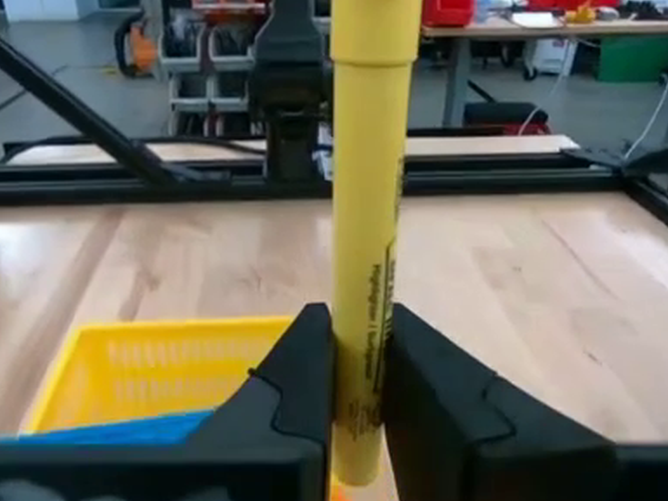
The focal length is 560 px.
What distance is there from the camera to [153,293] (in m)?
0.44

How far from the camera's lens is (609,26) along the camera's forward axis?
2127 mm

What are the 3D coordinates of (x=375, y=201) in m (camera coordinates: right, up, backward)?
(0.006, 0.007, -0.080)

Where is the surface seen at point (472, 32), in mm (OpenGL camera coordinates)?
(506, 803, -2059)

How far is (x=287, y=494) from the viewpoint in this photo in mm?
35

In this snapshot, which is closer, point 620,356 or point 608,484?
point 608,484

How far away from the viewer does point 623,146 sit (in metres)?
2.92

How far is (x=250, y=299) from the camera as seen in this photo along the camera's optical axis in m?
0.44

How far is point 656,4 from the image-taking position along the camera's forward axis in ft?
7.68

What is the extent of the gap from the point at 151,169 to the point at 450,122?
2144mm

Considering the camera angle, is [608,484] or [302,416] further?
[302,416]

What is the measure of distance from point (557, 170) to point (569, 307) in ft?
0.79

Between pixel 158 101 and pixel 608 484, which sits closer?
pixel 608 484

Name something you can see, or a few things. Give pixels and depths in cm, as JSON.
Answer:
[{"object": "thin yellow pencil", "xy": [361, 177], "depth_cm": 7.9}]

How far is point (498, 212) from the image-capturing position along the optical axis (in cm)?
57.9

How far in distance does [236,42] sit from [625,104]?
2676mm

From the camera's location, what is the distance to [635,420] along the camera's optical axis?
1.135 feet

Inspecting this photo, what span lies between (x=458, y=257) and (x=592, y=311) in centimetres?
11.5
